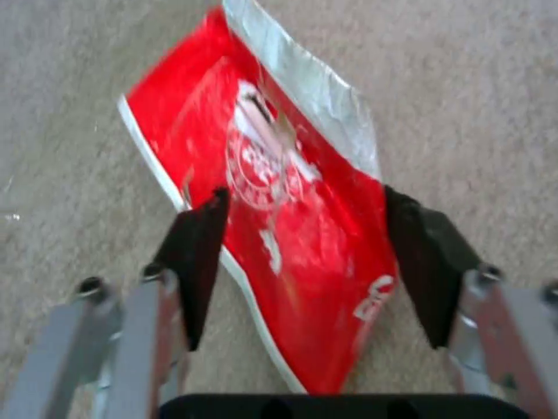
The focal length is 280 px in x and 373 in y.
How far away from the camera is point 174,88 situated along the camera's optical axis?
142 mm

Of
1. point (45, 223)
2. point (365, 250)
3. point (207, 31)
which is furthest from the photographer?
point (45, 223)

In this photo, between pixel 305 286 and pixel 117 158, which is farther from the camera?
pixel 117 158

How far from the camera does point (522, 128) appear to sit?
5.85 inches

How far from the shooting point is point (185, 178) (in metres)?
0.135

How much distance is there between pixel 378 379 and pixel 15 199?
22.6 centimetres

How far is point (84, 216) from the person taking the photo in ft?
0.552

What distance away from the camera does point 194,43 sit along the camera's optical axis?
143 millimetres

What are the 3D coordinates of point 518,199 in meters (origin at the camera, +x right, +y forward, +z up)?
(0.118, 0.140, 0.004)

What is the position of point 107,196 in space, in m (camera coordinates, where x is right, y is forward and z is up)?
(-0.104, 0.169, 0.006)

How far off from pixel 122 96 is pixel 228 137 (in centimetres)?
10.0

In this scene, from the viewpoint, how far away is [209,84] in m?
0.139

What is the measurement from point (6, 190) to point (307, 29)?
20.6 cm

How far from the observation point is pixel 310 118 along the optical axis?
0.406ft

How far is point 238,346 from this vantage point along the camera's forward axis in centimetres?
14.0

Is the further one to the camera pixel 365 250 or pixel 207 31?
pixel 207 31

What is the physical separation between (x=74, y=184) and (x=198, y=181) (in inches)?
3.85
